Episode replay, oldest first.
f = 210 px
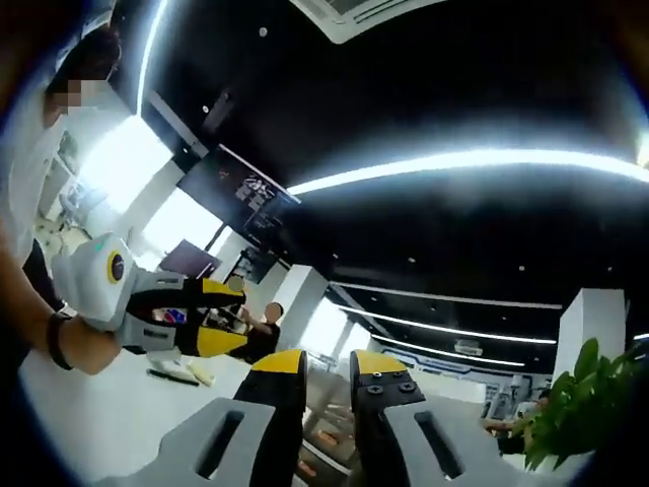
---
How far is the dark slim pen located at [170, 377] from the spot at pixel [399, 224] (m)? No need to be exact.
2.8
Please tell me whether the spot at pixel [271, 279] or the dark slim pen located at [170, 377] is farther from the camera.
spot at pixel [271, 279]
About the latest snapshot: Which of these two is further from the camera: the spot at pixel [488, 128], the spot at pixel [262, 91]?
spot at pixel [262, 91]
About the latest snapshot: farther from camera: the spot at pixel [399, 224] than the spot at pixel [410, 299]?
No.
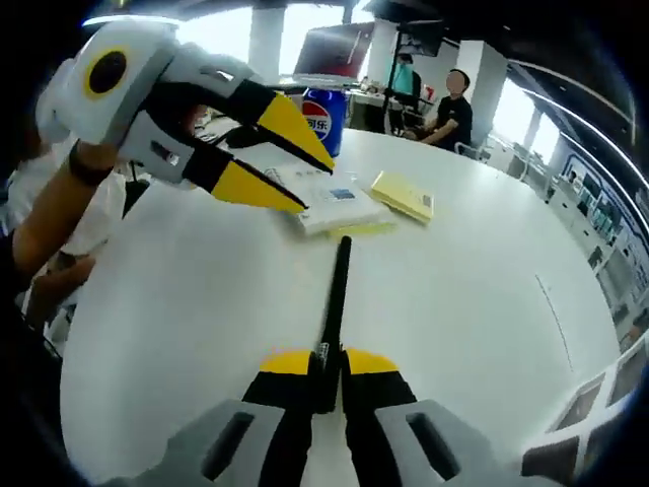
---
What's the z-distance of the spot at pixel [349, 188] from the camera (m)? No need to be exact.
0.2
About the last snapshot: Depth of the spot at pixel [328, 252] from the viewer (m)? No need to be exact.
0.2
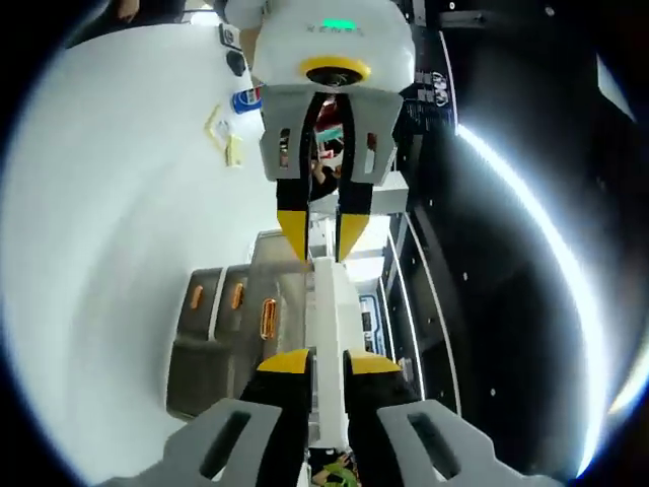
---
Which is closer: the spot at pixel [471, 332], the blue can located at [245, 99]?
blue can located at [245, 99]
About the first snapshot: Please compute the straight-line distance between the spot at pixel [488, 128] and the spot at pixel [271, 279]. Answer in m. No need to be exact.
5.0
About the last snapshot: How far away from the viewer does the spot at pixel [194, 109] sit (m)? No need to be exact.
0.3
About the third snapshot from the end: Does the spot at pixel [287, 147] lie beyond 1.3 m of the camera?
Yes.
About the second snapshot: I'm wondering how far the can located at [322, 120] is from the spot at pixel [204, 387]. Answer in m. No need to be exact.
0.3
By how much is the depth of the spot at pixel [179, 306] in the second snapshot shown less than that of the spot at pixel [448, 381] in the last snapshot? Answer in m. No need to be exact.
2.5
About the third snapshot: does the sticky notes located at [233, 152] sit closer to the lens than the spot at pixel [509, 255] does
Yes.
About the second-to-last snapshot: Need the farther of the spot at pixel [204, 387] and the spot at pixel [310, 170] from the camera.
spot at pixel [310, 170]
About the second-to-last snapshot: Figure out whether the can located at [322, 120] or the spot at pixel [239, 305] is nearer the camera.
spot at pixel [239, 305]
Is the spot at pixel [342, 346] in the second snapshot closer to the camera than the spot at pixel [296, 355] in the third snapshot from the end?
No.
